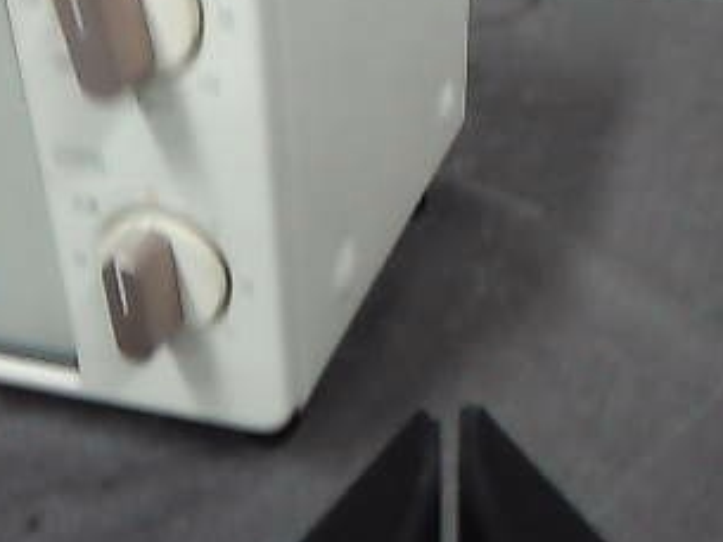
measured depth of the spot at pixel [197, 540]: 12.5 inches.
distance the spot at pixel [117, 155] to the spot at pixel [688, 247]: 10.2 inches.
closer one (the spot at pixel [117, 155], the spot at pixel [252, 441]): The spot at pixel [117, 155].
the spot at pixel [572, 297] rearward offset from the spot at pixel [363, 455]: 2.6 inches.
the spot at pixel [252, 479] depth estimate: 13.2 inches.
